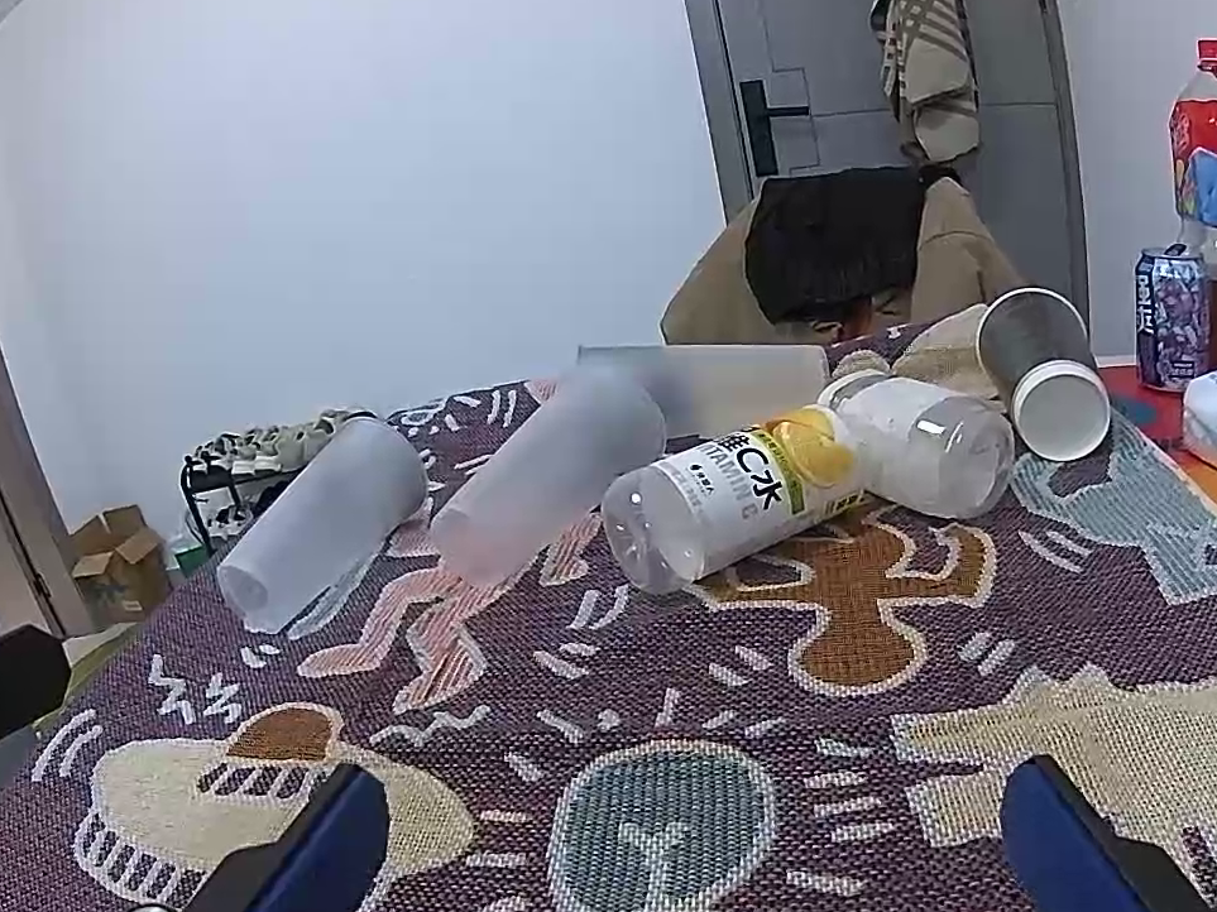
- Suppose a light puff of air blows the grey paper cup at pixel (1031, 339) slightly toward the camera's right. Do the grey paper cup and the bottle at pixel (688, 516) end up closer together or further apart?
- further apart
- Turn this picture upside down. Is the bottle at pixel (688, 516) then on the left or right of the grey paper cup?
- right
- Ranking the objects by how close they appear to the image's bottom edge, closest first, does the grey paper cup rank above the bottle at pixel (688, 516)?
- no
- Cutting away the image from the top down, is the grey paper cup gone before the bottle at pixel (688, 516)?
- yes
